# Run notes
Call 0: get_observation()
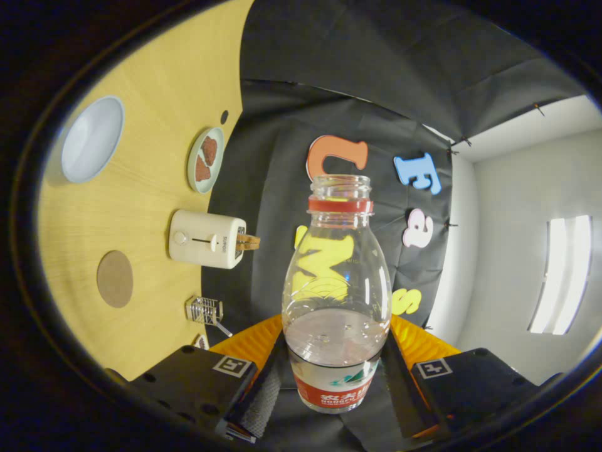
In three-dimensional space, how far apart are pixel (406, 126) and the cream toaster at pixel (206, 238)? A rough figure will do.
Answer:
Around 1216 millimetres
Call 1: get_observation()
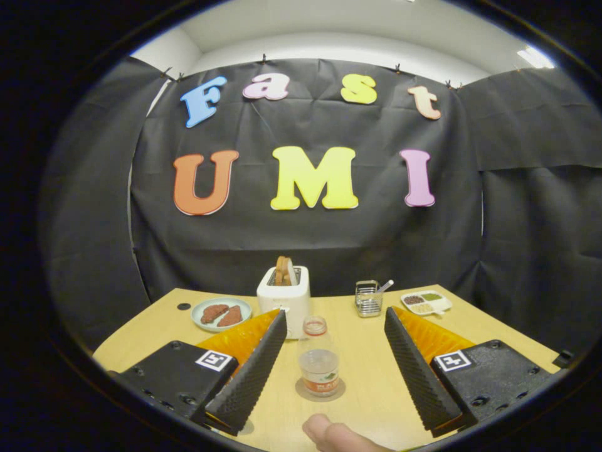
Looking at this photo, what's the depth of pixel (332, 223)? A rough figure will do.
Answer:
Around 791 millimetres
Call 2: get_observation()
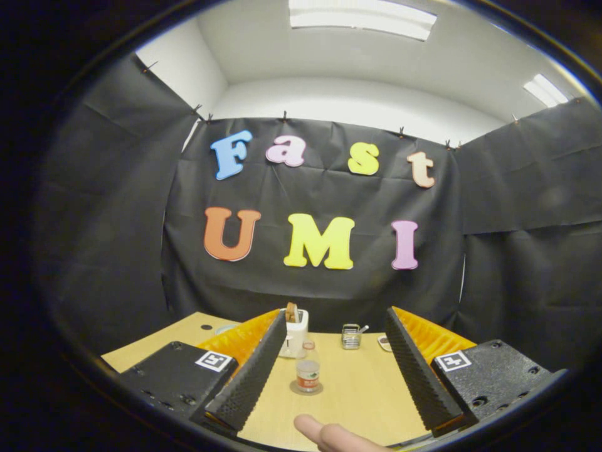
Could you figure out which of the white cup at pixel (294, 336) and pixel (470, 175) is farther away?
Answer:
Pixel (470, 175)
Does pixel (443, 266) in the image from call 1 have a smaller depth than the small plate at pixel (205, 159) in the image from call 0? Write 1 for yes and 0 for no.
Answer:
0
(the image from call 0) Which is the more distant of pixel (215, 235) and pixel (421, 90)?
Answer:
Pixel (421, 90)
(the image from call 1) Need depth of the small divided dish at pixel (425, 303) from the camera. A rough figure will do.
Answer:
Around 533 millimetres
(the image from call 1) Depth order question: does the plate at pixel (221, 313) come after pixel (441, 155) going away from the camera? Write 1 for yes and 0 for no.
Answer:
0
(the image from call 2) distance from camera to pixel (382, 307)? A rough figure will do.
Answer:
Around 935 millimetres
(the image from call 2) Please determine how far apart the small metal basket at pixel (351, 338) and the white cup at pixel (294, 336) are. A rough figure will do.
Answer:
Around 258 millimetres
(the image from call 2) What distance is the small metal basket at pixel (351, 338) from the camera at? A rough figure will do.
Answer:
Around 686 millimetres
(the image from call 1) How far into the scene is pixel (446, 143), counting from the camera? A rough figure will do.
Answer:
Around 771 millimetres
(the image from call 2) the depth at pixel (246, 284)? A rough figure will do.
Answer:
Around 1001 millimetres
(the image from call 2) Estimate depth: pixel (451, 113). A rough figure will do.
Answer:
Around 1327 millimetres
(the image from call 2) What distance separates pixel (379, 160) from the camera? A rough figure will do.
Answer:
Around 1157 millimetres
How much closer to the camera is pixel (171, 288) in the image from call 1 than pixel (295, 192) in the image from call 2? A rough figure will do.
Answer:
289 millimetres
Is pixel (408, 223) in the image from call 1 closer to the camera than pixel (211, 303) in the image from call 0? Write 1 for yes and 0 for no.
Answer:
0
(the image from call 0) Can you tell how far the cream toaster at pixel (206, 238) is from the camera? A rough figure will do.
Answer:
Around 410 millimetres
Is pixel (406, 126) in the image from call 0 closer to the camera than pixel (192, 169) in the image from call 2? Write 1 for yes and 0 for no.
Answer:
1
